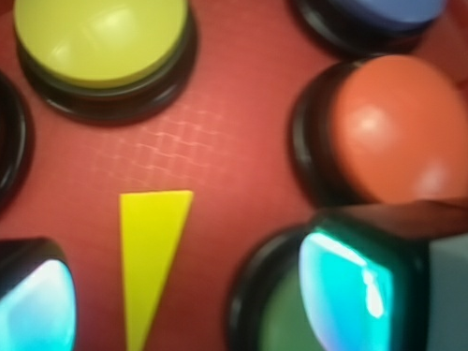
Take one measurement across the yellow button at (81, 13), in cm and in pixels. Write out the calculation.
Real size ~ 6.9 cm
Edges: (14, 13), (186, 13)
Size in the image = 186 - 14 = 172 px
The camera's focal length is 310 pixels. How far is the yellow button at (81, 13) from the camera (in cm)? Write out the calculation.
Depth = focal length * real size / size in the image = 310 * 6.9 / 172 = 12.4 cm
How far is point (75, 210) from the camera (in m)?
0.136
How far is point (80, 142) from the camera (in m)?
0.142
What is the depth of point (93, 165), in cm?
14.1
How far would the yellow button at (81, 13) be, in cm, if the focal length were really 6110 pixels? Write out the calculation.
Depth = focal length * real size / size in the image = 6110 * 6.9 / 172 = 245.1 cm
